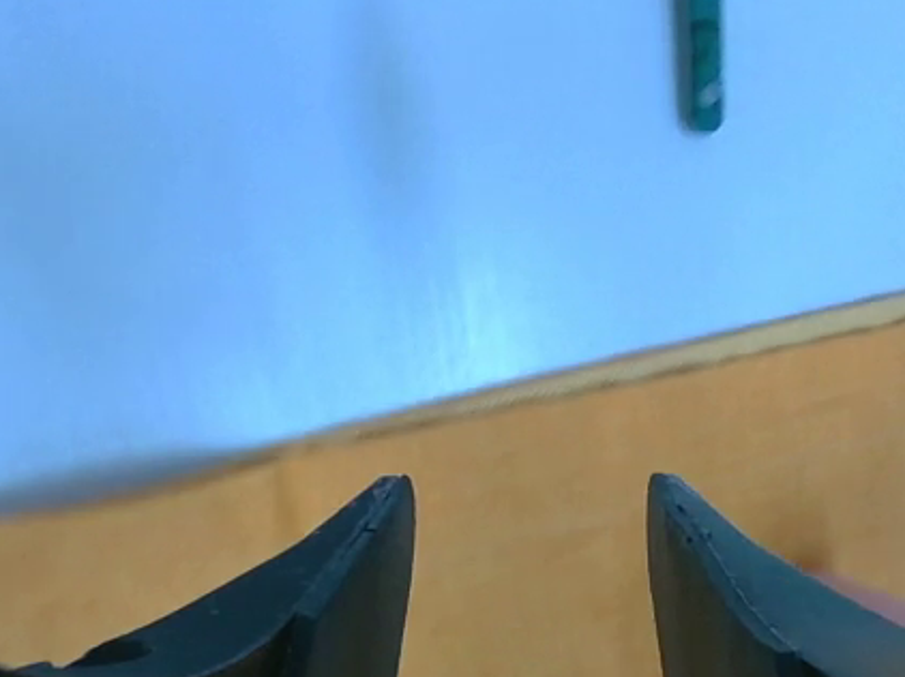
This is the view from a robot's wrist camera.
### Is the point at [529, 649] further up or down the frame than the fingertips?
Down.

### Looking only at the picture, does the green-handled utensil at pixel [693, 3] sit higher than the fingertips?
Yes.

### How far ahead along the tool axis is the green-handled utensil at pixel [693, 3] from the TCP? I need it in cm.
17.5 centimetres.

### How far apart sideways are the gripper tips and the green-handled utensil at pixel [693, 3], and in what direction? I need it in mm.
Right 50 millimetres.

